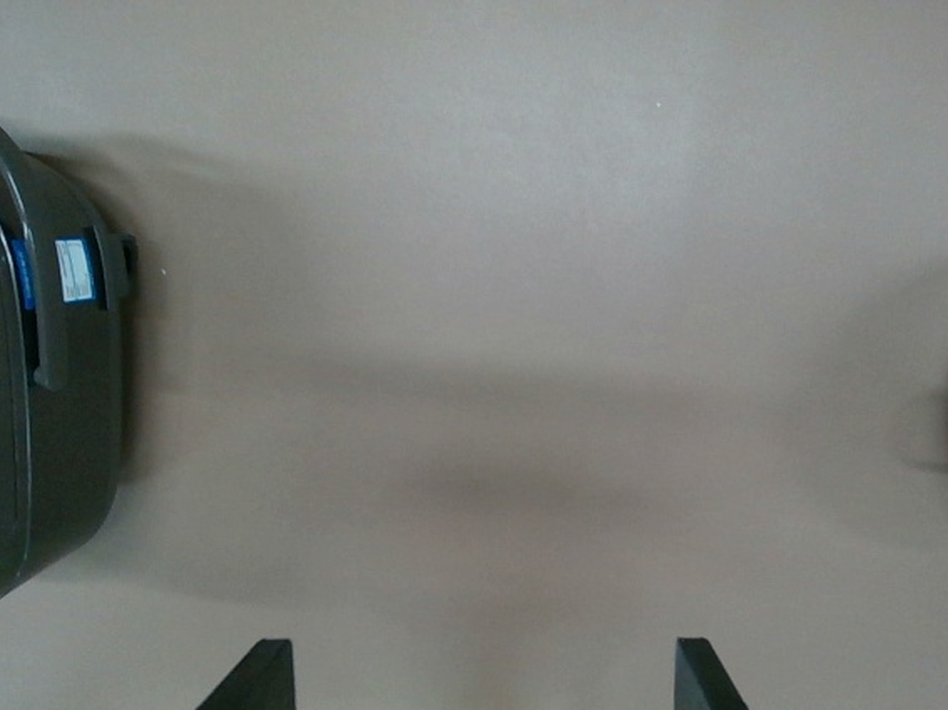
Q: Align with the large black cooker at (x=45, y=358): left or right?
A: Left
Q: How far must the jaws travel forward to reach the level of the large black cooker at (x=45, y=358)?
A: About 0.283m
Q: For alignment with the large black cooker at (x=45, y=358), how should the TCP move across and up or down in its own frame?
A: 0.320m to the left / 0.072m up
